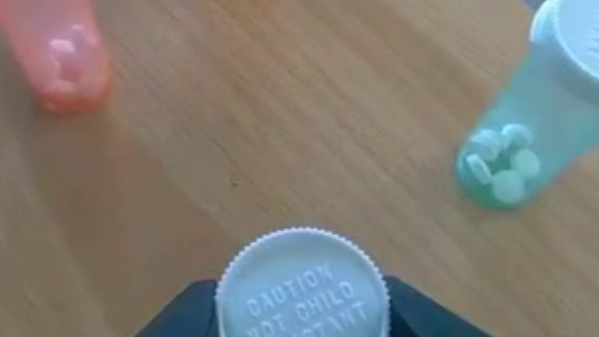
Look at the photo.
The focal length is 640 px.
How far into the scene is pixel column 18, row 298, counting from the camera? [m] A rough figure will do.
0.15 m
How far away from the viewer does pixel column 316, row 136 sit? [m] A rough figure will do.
0.18 m
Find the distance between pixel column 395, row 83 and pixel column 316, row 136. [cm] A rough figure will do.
3 cm
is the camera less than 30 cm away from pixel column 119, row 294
yes
